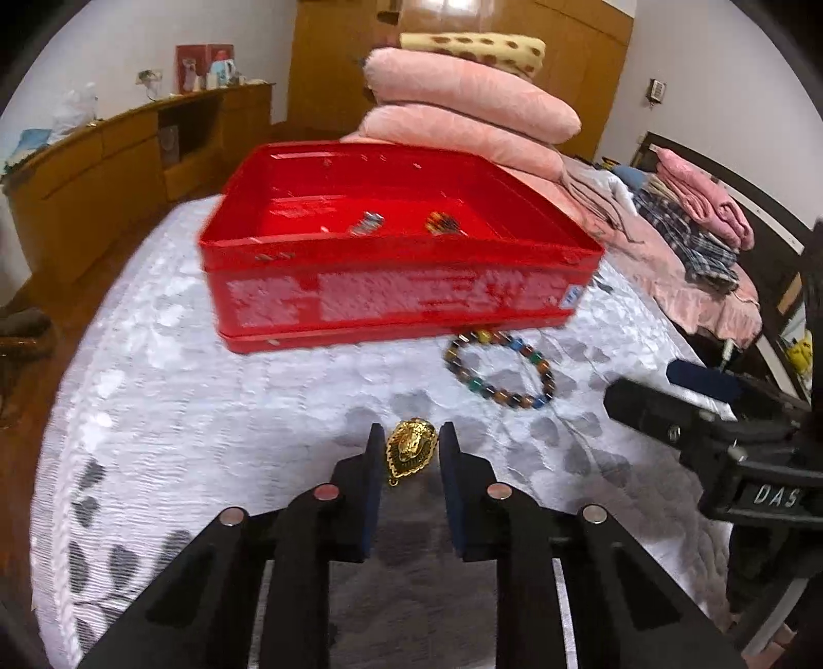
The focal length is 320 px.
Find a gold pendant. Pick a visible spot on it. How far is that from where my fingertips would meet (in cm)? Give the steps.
Where the fingertips would meet: at (411, 433), depth ≈ 13.1 cm
Gold pendant: at (410, 451), depth ≈ 12.3 cm
Ahead = object depth - fingertip depth = 12.3 - 13.1 = -0.8 cm
Right of the fingertips ≈ 0.0 cm
Down from the fingertips ≈ 0.6 cm
Straight-line distance = √(ahead² + right² + down²) = √((-0.8)² + 0.0² + 0.6²) = 1.0 cm
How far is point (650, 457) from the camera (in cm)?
15.3
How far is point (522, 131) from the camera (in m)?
0.73
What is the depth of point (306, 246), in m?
0.12
